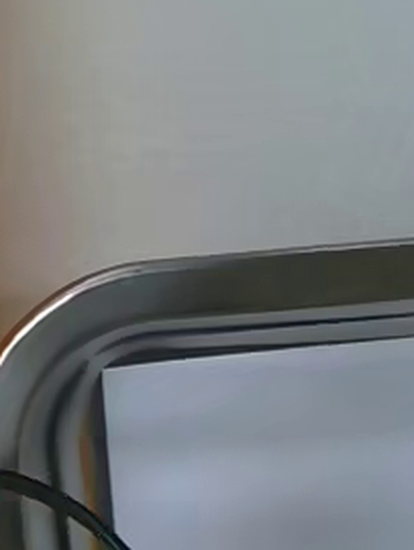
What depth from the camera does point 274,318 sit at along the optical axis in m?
0.16

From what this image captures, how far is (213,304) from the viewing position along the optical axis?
0.15 m

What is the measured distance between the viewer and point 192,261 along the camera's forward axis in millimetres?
155

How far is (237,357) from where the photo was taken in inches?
7.28

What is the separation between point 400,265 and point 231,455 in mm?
61

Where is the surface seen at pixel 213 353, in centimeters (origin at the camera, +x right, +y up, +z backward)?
(0.1, -1.8, -18.3)

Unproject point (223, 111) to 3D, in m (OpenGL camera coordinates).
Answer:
(0.003, 0.037, -0.183)

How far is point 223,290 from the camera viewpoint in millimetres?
154

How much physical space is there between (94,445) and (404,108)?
0.10m

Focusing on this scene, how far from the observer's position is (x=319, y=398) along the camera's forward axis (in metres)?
0.19

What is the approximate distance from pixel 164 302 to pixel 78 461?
0.166 ft

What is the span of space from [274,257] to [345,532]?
2.99 inches

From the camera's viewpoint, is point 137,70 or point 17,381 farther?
point 137,70

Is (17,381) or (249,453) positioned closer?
(17,381)

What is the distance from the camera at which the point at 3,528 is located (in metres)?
0.15

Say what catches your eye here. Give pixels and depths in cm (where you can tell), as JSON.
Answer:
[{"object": "metal tray", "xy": [290, 276], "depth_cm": 15.6}, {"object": "black cable", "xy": [3, 479]}]

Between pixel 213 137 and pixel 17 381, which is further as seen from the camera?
pixel 213 137

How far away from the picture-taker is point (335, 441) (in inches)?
7.46
